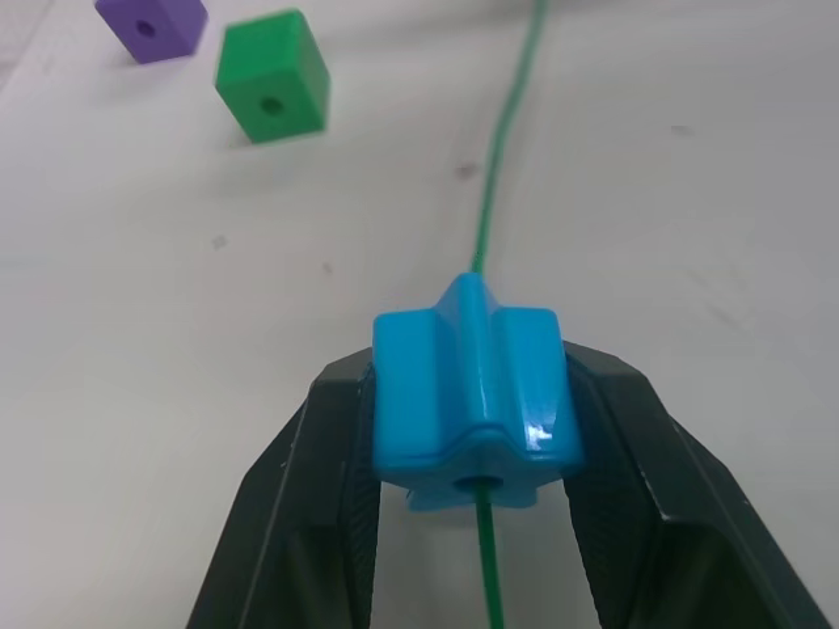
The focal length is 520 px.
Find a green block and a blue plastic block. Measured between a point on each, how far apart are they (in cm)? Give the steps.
Green block: at (272, 79), depth ≈ 16.4 cm
Blue plastic block: at (473, 393), depth ≈ 7.2 cm
Gap across the image ≈ 10.2 cm
Depth gap = 16.4 − 7.2 = 9.2 cm
Total distance = √(gap across the image² + depth gap²) = √(10.2² + 9.2²) = 13.7 cm
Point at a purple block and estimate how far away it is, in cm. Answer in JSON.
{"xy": [159, 29], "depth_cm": 21.4}
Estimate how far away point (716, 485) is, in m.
0.06
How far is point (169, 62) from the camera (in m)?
0.23
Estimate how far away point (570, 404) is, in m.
0.08
